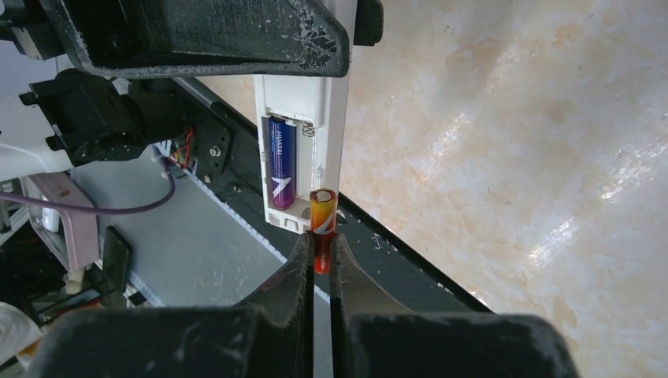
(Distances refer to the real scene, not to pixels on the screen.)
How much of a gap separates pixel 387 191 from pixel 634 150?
182 millimetres

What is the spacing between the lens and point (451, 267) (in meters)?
0.318

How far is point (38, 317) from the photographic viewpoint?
7.524ft

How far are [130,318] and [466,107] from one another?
10.70 inches

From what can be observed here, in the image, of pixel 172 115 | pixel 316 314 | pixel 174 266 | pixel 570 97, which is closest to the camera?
pixel 316 314

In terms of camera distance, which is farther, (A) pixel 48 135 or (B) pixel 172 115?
(B) pixel 172 115

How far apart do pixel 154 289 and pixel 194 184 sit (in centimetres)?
32.3

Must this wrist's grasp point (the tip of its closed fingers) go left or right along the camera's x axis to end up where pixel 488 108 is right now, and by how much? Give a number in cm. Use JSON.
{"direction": "right", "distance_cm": 12.0}

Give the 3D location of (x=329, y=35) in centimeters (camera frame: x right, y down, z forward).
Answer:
(-0.1, -4.2, 9.1)

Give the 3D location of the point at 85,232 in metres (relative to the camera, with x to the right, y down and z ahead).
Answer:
(-0.520, 0.086, 0.704)

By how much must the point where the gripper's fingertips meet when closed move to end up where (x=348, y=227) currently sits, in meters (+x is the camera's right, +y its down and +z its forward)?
(0.019, 0.018, 0.215)

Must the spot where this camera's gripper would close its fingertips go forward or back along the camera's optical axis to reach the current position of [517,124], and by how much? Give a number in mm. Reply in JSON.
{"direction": "forward", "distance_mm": 99}

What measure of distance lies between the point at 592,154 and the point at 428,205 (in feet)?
0.415

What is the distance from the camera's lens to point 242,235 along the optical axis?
46.2 cm

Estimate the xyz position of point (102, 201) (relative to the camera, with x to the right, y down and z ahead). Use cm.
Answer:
(-45.7, 2.1, 66.7)

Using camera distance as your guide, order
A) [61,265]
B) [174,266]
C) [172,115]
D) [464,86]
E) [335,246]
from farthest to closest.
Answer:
1. [61,265]
2. [174,266]
3. [172,115]
4. [464,86]
5. [335,246]

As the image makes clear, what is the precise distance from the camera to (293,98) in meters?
0.115

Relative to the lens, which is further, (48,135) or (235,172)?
(235,172)

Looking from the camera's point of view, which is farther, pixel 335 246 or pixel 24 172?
pixel 24 172

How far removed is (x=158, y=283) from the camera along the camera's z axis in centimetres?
65.1

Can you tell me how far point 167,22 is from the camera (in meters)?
0.104

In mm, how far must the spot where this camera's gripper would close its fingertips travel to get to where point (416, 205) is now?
185

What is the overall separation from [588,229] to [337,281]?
24.2 centimetres

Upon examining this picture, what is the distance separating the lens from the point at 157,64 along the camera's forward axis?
0.345ft

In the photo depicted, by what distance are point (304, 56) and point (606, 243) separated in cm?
26.5

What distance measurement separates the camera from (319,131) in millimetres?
121

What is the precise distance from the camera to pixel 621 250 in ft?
0.789
